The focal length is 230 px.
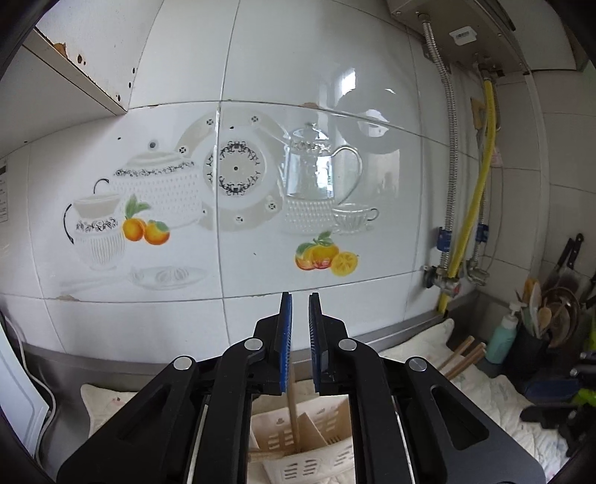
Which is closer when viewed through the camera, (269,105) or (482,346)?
(482,346)

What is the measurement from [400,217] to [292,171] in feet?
0.65

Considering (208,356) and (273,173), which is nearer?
(273,173)

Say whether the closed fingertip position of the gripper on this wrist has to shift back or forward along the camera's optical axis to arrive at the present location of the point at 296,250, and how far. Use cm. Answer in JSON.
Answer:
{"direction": "forward", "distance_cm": 17.4}

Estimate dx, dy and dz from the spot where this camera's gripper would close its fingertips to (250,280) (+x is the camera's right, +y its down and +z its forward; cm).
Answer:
(-6.6, 1.7, 16.1)

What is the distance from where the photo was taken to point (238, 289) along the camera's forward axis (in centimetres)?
28.8

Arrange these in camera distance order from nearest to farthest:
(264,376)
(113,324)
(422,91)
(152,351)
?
1. (264,376)
2. (113,324)
3. (152,351)
4. (422,91)

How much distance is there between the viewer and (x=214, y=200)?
0.837 ft

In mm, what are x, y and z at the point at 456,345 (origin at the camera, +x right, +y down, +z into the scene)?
(413, 277, 460)

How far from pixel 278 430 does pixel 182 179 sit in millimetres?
313

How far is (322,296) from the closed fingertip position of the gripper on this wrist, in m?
0.21

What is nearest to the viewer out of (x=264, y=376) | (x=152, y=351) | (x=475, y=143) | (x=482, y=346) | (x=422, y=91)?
(x=264, y=376)

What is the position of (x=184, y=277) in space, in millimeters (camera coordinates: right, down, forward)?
(-146, 47, 261)

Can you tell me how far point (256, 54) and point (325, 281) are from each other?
335mm

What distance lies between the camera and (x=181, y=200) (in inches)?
9.47

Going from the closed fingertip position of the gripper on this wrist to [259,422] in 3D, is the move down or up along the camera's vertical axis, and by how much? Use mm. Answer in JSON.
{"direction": "down", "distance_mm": 155}

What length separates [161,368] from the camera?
0.26 meters

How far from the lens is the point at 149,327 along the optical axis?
25.4 cm

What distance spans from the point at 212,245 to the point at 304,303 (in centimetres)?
15.4

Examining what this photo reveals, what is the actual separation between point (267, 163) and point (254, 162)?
0.62 inches

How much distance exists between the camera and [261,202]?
0.28m

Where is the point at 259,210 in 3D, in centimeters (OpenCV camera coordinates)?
(-5.0, -3.7, 27.6)

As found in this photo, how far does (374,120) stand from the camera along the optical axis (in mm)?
302

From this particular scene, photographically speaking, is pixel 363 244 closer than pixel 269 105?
No

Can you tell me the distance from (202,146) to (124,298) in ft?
0.73

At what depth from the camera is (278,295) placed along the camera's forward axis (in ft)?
1.02

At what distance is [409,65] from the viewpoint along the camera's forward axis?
30.2cm
